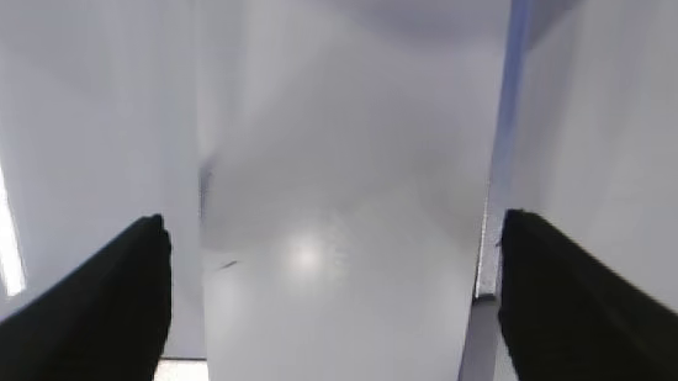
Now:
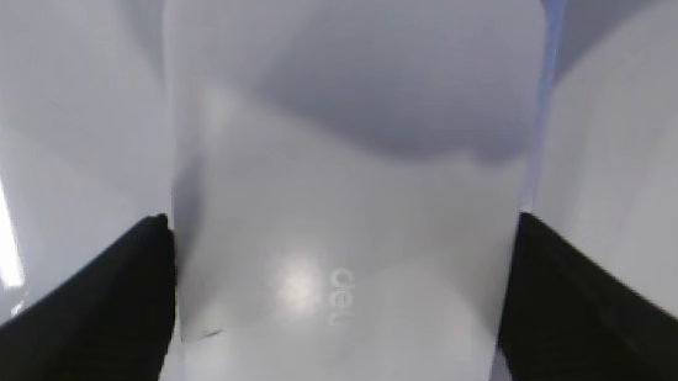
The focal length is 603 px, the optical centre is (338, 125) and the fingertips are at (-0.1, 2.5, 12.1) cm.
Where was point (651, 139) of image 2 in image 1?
[618, 110]
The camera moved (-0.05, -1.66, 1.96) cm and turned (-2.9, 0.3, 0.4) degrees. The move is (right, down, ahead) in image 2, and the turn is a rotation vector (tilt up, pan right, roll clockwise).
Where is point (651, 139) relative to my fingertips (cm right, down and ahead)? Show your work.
Same point in image 1: (618, 110)
Lens distortion: small
Corrected for the turn = (618, 110) rotated by (2.9, -0.3, -0.4) degrees = (615, 78)
Shift in y = 78 - 139 = -61 px
Pixels from centre = 78 - 125 = -47 px
Depth = (focal length * move down - pixels from centre * move ahead) / shift = (603 * (-1.66) - (-47) * 1.96) / (-61) = (-1000.98 - (-92.12)) / (-61) = -908.86 / (-61) = 14.9 cm
Right of the camera = (x - centre x) * depth / focal length = (651 - 338) * 14.9 / 603 = 7.7 cm
Down from the camera = (y - centre y) * depth / focal length = (139 - 125) * 14.9 / 603 = 0.3 cm
From the fingertips = (right, down, depth) - fingertips = (7.7, 0.3, 14.9) - (-0.1, 2.5, 12.1) = (7.8, -2.2, 2.8) cm
Is that point where the fingertips would close? no
